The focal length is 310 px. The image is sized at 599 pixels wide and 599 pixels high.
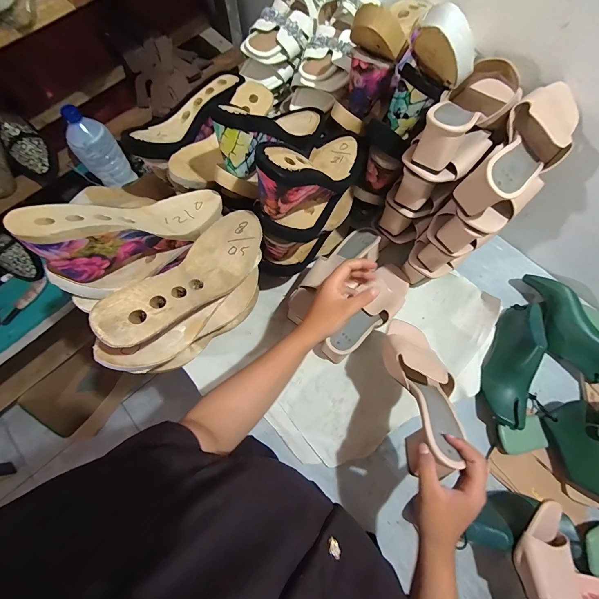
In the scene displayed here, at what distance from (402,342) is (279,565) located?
1.107 feet

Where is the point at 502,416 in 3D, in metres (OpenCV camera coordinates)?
(0.345, 0.199, 0.532)

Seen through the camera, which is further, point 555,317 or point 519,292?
point 519,292

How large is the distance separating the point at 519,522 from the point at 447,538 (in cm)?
21.1

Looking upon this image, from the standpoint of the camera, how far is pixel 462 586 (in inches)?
18.86

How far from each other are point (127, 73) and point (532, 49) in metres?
0.898

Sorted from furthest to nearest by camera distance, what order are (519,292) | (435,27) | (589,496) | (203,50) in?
(203,50) > (519,292) > (589,496) > (435,27)

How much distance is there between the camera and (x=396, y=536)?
0.499m

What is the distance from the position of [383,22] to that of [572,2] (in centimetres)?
25.4

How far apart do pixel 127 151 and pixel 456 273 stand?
2.586 feet

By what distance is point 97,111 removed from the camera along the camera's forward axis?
845 millimetres

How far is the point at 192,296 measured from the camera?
367mm

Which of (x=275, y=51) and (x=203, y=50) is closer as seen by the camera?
(x=275, y=51)

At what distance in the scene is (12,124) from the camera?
618 mm

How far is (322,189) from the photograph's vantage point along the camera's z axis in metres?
0.433

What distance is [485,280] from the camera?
661mm

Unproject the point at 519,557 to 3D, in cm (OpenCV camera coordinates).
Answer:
(29.1, 34.1, 41.4)

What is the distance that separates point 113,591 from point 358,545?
0.197 m

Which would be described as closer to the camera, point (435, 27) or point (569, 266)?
point (435, 27)

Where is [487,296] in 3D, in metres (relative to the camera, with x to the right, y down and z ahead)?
(0.351, -0.006, 0.585)

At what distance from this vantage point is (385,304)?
618 mm

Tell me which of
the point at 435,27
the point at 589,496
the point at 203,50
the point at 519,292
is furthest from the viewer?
the point at 203,50

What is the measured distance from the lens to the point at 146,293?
0.339 metres
